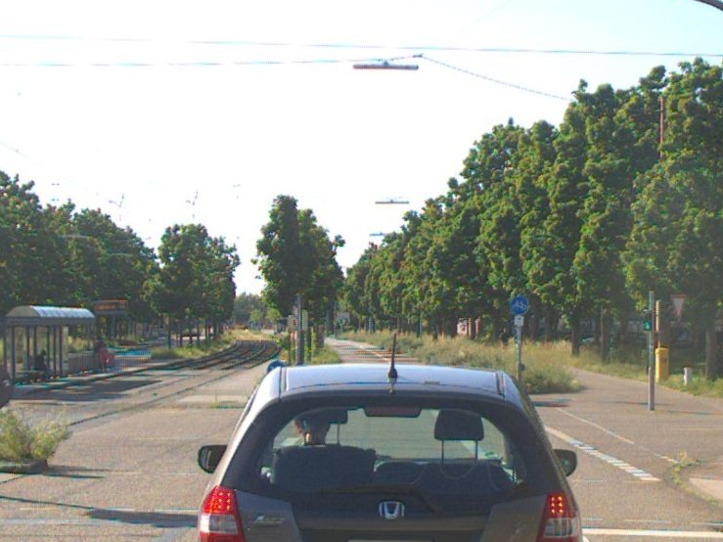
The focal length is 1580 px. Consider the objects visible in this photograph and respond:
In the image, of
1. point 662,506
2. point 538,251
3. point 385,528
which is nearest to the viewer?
point 385,528

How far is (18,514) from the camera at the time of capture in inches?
628

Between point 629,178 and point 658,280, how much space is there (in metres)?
11.6

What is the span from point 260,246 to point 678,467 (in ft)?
115

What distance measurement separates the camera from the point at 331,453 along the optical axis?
7523 mm

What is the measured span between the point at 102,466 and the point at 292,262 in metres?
33.4

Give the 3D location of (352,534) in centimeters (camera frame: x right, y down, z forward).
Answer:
(-3, 94, 589)

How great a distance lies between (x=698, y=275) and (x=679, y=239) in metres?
1.45

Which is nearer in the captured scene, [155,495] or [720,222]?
[155,495]

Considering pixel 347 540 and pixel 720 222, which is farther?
pixel 720 222

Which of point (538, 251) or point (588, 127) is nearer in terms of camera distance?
point (588, 127)

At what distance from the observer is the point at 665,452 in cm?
2734

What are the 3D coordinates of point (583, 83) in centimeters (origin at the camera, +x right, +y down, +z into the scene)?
(1113, -894, 7917)

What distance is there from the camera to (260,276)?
221 ft

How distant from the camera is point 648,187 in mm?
54303

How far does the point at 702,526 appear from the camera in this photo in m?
15.6

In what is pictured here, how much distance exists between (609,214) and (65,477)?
4736cm

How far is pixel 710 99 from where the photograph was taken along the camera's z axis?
54.3 meters

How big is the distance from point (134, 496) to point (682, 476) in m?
8.07

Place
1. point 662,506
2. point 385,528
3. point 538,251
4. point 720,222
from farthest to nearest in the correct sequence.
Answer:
point 538,251, point 720,222, point 662,506, point 385,528

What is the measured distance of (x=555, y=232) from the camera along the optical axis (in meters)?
75.6

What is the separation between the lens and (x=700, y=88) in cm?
5412

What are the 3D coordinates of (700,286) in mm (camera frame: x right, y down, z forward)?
(11796, 495, 54672)
